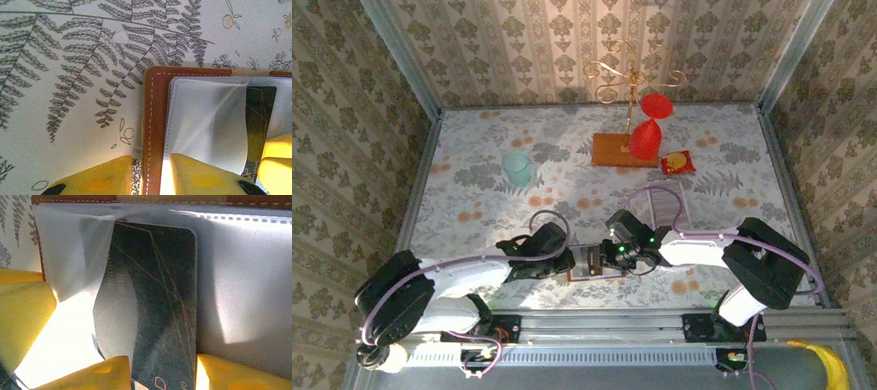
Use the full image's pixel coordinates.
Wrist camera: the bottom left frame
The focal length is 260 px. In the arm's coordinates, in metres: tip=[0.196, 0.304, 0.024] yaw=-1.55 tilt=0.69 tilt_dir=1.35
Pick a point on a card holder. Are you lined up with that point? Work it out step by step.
Card holder: at (291, 199)
Where the gripper would land, going straight down: (171, 361)
Gap right in the image ≈ 0.033 m
Gap up in the image ≈ 0.059 m
Image right, in the arm's axes = (cos(yaw), sin(yaw)) = (cos(-1.55), sin(-1.55)) = (0.021, -1.000)
Image up, in the arm's axes = (-sin(yaw), cos(yaw)) = (1.000, 0.021)
Move = gap right · image right + gap up · image up = 0.033 · (0.021, -1.000) + 0.059 · (1.000, 0.021) = (0.060, -0.032) m
Goal = tip + move = (0.196, 0.304) + (0.060, -0.032) = (0.256, 0.272) m
Distance to move = √(0.060² + (-0.032)²) = 0.068 m
Lined up (within 0.02 m)? 0.068 ≥ 0.02, so no
